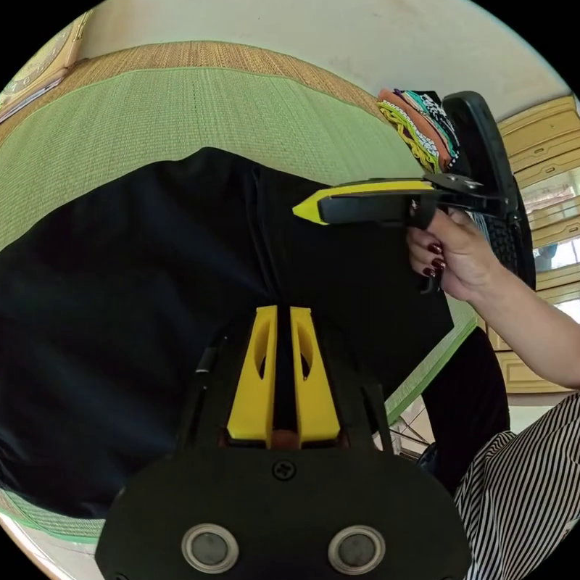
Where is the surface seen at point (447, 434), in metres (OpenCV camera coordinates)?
(0.387, 0.329, 0.317)

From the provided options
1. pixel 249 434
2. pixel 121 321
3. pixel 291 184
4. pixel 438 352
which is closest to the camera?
pixel 249 434

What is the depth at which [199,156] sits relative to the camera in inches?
7.06

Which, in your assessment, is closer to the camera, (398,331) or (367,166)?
(398,331)

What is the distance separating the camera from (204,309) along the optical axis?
0.16 meters

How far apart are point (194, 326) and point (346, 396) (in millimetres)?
129

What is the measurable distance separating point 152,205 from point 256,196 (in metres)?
0.10

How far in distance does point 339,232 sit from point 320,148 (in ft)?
0.60

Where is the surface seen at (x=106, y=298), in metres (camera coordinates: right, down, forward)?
(-0.146, 0.001, 0.122)

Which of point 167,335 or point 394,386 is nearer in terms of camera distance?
point 167,335

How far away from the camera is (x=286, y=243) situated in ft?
0.67

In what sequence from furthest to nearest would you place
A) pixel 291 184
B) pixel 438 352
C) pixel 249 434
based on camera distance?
pixel 438 352, pixel 291 184, pixel 249 434

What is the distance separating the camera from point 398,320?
0.25 metres

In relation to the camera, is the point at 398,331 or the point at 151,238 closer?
the point at 151,238

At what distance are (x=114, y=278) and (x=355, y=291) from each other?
241 millimetres

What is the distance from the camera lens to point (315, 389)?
2.85 inches

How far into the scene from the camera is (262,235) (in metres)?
0.19

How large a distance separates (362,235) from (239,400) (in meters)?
0.24

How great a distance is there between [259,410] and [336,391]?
3.0 cm

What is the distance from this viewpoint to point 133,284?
0.443 feet

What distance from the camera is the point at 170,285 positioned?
147 mm

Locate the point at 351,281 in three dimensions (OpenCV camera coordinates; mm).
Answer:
(71, -11, 230)

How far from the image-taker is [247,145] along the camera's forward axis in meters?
0.23
